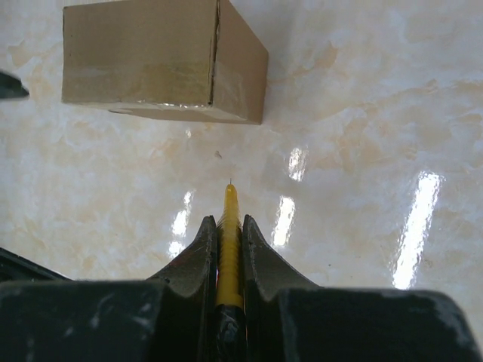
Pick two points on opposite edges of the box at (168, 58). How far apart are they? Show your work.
Actual size ≈ 14.4 cm
Endpoints: (64, 53), (266, 63)
Size in the image = sqrt((266 - 64)^2 + (63 - 53)^2) = 202 px
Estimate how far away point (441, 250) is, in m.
0.22
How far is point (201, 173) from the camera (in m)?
0.28
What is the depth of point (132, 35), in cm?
17.1
